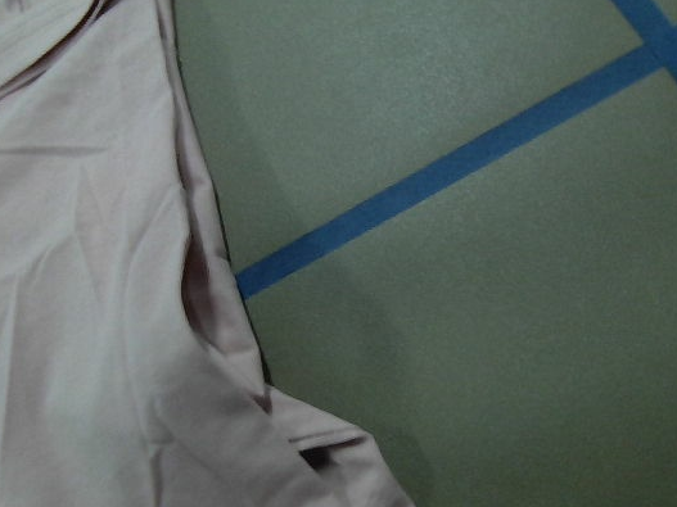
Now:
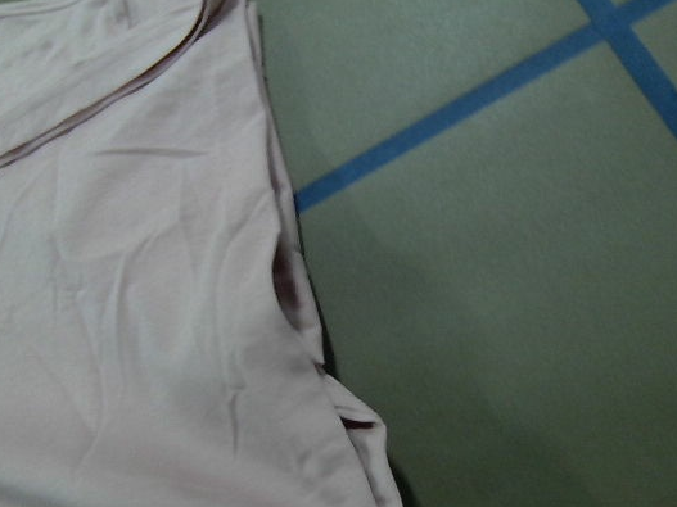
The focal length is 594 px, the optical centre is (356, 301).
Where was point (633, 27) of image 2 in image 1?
out of view
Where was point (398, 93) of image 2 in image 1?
[410, 123]
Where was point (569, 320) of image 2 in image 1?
[633, 415]
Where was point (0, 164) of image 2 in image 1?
out of view
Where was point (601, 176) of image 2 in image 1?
[667, 233]
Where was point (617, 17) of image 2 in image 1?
[676, 39]
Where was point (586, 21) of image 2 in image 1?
[639, 42]
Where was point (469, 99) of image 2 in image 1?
[498, 134]
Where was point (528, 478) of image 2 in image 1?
out of view
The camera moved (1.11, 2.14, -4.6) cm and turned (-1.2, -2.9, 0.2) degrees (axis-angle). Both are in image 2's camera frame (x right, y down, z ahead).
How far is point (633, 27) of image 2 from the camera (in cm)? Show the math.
In image 1: out of view, so can't triangulate
Depth ≈ 22.2 cm
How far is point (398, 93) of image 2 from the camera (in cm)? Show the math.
In image 1: (410, 123)
Lens distortion: small
With the camera's turn undone = (410, 123) rotated by (1.2, 2.9, -0.2) degrees = (440, 108)
Shift in x = 440 − 398 = 42 px
Pixels from centre = 440 − 356 = 84 px
Depth = (focal length × move right − pixels from centre × move ahead) ÷ shift = (594 × 1.11 − 84 × (-4.6)) ÷ 42 = (659.34 − (-386.4)) ÷ 42 = 1045.74 ÷ 42 = 24.9 cm
